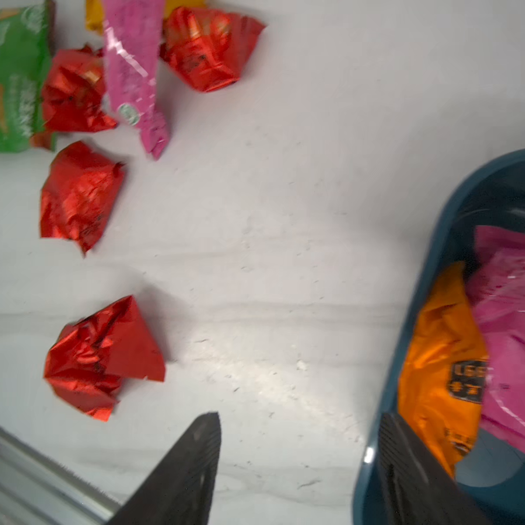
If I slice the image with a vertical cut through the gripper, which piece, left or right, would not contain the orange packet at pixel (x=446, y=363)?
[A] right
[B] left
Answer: [B]
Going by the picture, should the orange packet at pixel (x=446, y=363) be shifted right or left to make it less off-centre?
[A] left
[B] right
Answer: [A]
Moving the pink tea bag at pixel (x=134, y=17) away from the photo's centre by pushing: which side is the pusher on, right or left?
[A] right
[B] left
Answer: [A]
